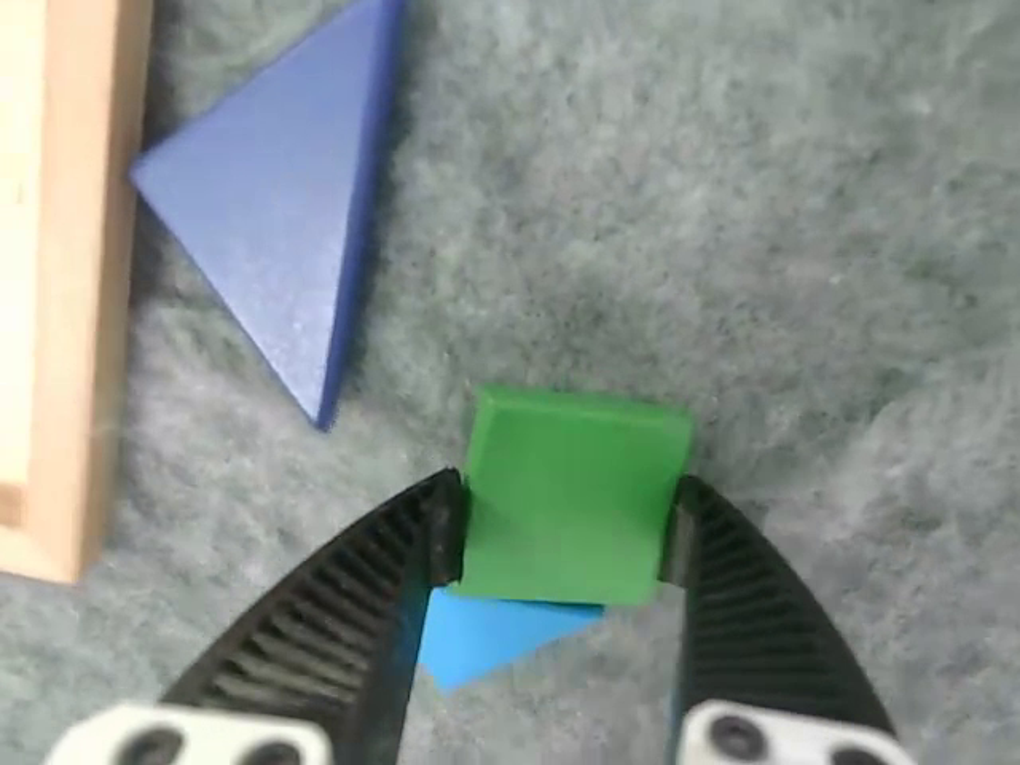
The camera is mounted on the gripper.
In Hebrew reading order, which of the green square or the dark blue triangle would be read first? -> the green square
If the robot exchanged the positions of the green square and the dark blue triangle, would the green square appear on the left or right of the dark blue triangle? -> left
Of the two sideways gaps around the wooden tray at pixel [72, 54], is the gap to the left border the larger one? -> no
